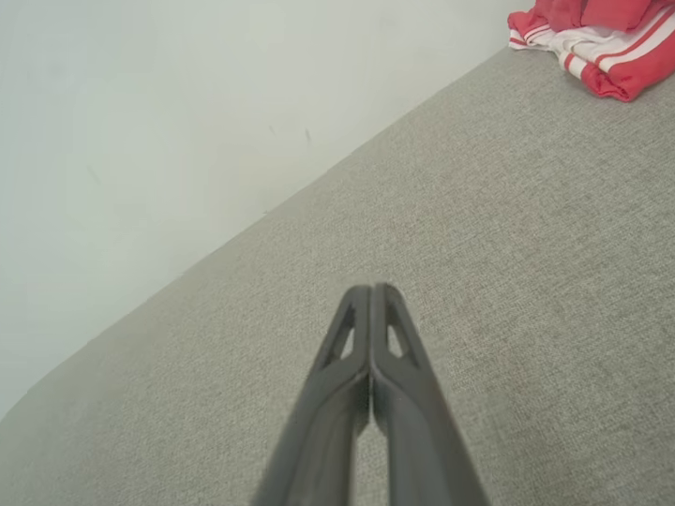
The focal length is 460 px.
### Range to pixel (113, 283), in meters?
Maybe 0.757 meters.

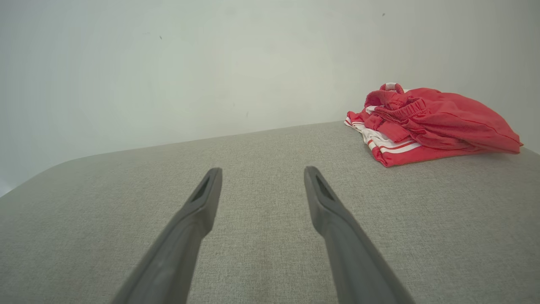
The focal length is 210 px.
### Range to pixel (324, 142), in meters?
Maybe 0.369 meters.

